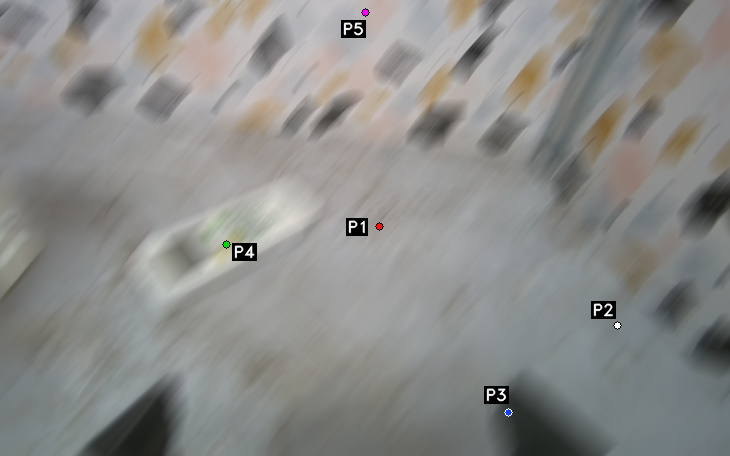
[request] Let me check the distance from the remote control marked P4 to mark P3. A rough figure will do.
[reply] 205 mm
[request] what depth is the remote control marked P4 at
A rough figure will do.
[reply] 241 mm
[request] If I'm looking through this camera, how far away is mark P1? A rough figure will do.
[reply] 309 mm
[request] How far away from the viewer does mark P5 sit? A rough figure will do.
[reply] 399 mm
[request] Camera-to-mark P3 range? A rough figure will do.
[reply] 97 mm
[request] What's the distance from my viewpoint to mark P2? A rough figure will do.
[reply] 266 mm
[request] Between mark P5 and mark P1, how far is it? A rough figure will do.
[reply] 262 mm
